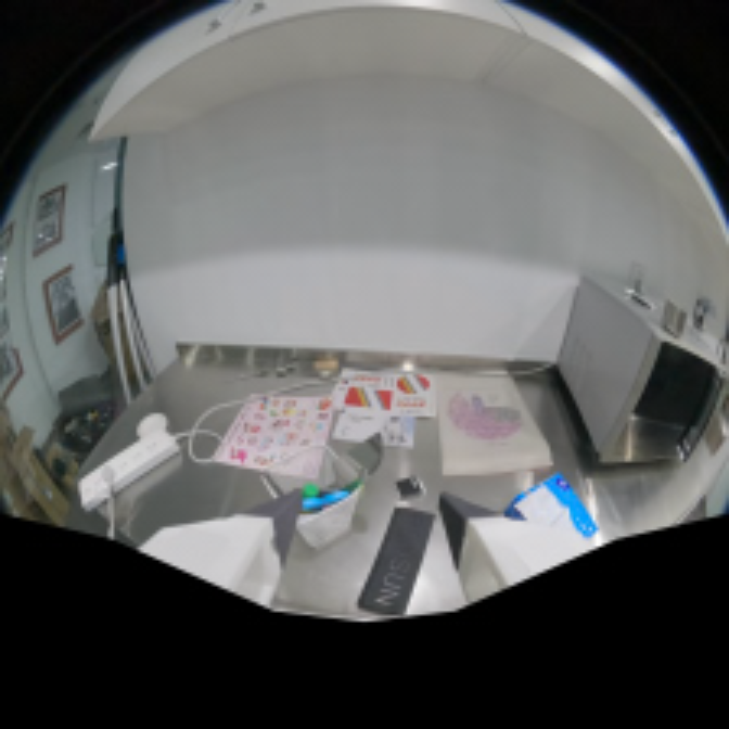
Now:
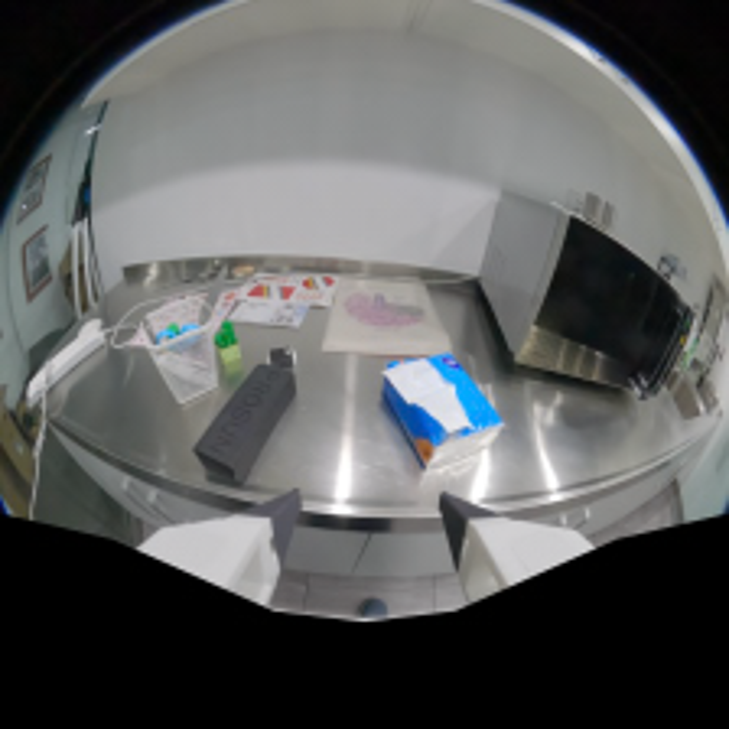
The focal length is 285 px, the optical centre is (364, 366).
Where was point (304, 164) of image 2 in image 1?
[391, 252]
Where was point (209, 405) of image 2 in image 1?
[350, 550]
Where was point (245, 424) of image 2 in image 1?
[406, 576]
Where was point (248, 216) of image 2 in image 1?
[329, 307]
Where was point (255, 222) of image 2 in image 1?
[337, 314]
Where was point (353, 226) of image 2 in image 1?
[443, 321]
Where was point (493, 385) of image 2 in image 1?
[584, 487]
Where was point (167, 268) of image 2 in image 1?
[233, 354]
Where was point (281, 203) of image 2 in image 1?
[366, 295]
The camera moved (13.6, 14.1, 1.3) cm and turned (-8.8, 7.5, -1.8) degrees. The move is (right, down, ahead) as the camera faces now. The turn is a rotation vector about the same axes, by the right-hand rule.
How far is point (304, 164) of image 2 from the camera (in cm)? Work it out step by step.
Same point in image 1: (391, 252)
Lens distortion: too large to triangulate
Depth by eye ≈ 53.5 cm
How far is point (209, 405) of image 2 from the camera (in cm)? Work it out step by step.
Same point in image 1: (350, 550)
Lens distortion: too large to triangulate
Depth by eye ≈ 35.0 cm
